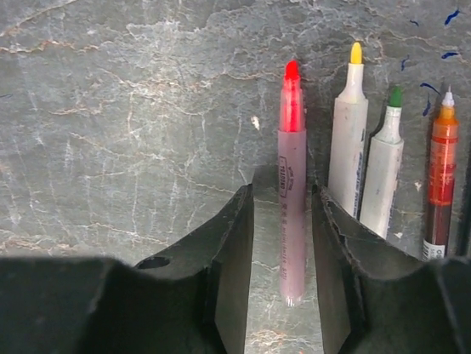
**Question:** Lateral offset direction of the slim white pen seen at (x=388, y=143) relative to the TCP: left or right? Return JSON.
**Answer:** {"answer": "right"}

**Question:** Gripper pointing at the pink pen seen at (x=292, y=132) with under 4 cm of offset from its axis? Return JSON.
**Answer:** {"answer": true}

**Question:** Question for the scene: gripper goes 3.7 cm ahead in its facing direction — is the green-tipped seen at (x=395, y=96) still beyond it? Return JSON.
**Answer:** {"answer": false}

